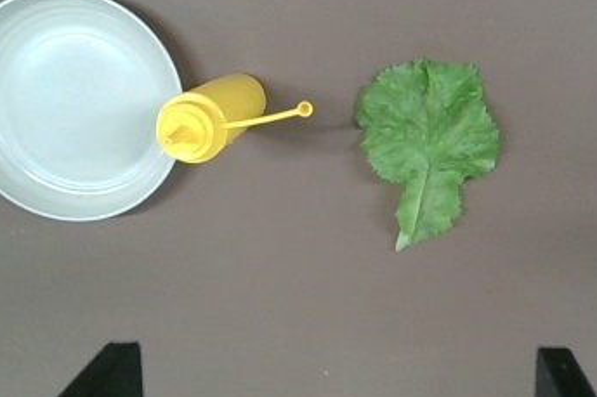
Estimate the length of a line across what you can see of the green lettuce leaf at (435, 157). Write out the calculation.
Physical span: about 14.0 cm
Endpoints: (404, 64), (456, 217)
Span in the image = sqrt((456 - 404)^2 + (217 - 64)^2) = 162 px
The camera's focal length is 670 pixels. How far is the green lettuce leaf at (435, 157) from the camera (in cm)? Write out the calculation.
Distance = focal length * physical span / span in the image = 670 * 14.0 / 162 = 57.9 cm
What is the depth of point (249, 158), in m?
0.59
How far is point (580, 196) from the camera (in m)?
0.59
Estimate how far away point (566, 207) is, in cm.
59.6
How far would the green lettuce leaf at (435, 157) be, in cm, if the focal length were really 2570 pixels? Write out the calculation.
Distance = focal length * physical span / span in the image = 2570 * 14.0 / 162 = 222.1 cm
